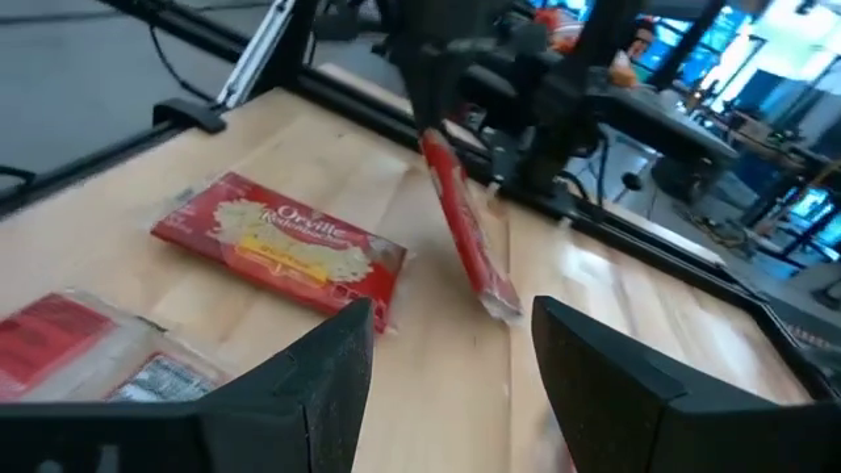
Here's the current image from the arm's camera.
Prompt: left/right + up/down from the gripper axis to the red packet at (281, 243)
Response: You'd move 11 centimetres left and 5 centimetres down.

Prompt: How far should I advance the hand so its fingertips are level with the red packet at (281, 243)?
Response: Around 18 centimetres forward.

